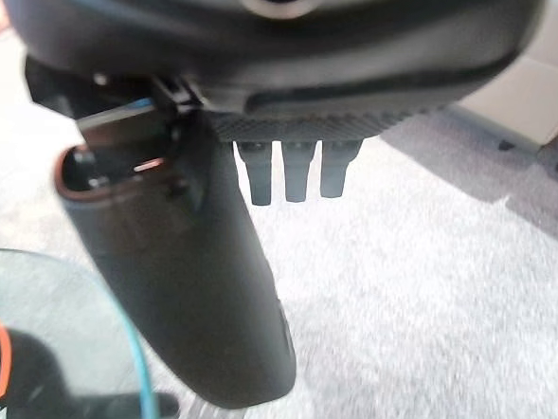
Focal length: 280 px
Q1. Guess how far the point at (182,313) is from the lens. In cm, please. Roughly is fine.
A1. 7

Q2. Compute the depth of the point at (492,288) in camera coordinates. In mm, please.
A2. 485

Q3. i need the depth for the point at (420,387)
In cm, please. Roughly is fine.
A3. 43

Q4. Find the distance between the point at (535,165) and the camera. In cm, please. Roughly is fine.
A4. 61

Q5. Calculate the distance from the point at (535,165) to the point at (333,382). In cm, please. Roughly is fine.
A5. 60

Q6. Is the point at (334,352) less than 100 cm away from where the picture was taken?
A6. Yes.

